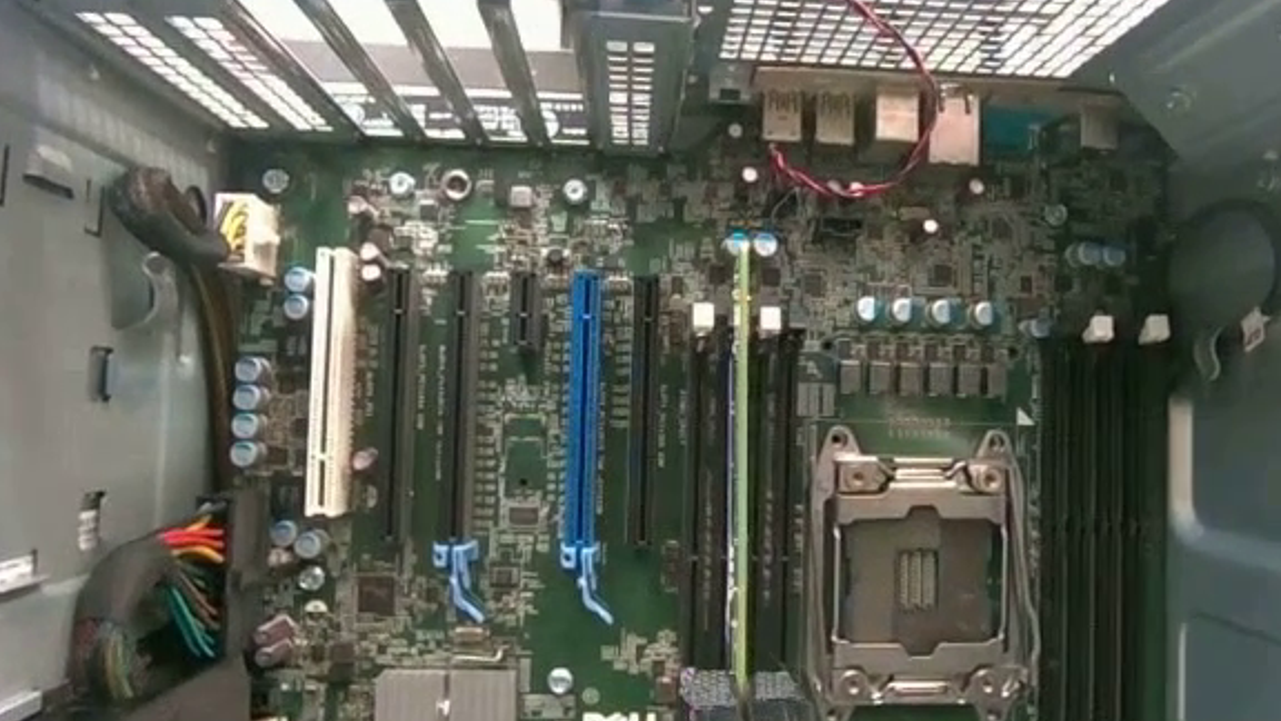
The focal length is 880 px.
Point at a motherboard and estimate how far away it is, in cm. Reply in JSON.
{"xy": [606, 430], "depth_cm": 29.7}
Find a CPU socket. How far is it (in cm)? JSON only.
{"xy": [917, 606], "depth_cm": 30.0}
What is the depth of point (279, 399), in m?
0.290
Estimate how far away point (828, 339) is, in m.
0.305
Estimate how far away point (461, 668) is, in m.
0.289
